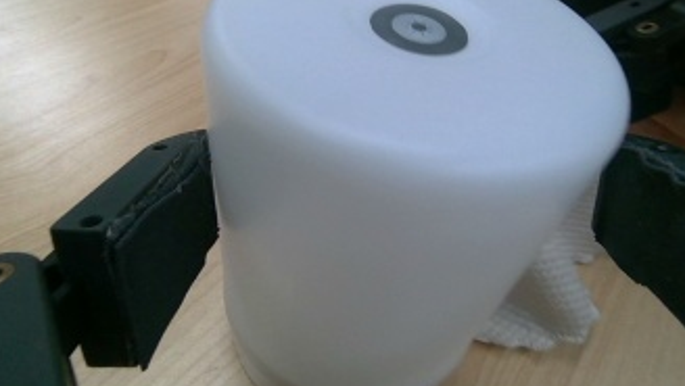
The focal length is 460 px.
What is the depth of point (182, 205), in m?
0.082
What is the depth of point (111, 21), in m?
0.284
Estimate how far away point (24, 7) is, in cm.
28.1
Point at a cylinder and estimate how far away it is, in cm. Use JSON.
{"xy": [387, 155], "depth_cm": 5.9}
